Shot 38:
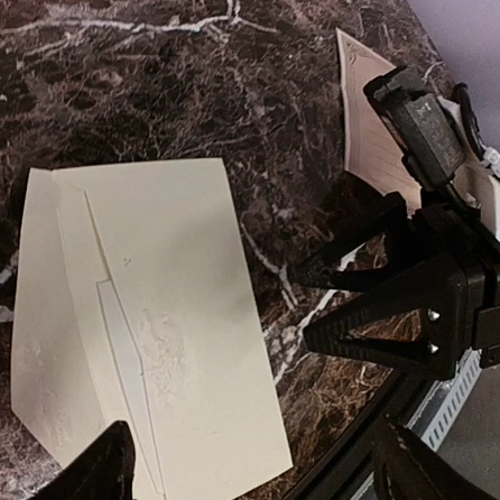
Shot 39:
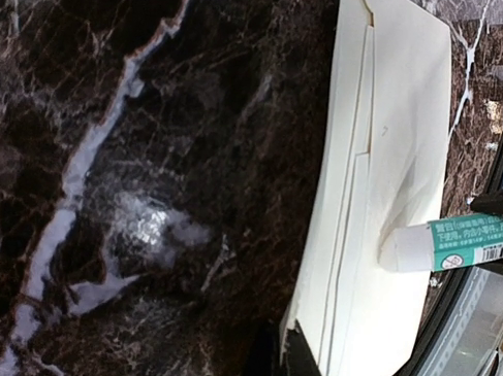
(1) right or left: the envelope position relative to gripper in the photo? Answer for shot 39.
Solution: Right
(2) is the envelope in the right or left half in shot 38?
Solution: Left
